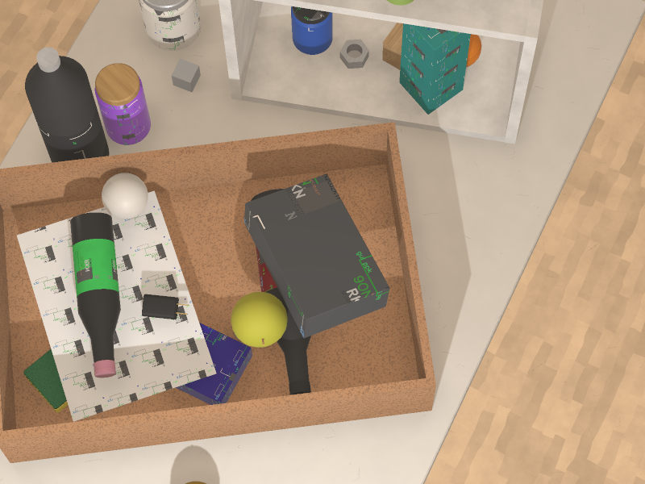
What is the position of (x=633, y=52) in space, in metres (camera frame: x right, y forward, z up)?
(0.607, 3.394, 0.369)

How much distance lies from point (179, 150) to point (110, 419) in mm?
407

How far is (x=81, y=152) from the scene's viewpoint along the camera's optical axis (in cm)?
252.3

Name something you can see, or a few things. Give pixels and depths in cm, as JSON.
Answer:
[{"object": "ball", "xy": [124, 195], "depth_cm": 247.8}, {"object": "charger", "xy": [160, 306], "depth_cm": 245.7}]

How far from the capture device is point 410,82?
260.3 cm

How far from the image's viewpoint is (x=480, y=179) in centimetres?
260.3

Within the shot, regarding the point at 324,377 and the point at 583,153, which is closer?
the point at 324,377

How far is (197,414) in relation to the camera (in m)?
2.347

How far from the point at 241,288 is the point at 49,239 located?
287 millimetres

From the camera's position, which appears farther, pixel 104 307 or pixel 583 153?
pixel 583 153

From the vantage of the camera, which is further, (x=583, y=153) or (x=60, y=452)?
(x=583, y=153)

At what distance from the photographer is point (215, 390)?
2.441 m

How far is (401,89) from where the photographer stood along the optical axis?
2.642 metres

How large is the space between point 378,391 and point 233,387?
0.233 metres

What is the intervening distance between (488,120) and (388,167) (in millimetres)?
176

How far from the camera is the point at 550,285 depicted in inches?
126.54

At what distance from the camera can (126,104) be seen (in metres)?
2.513

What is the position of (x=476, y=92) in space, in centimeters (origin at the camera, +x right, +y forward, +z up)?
(23.3, 264.0, 22.7)
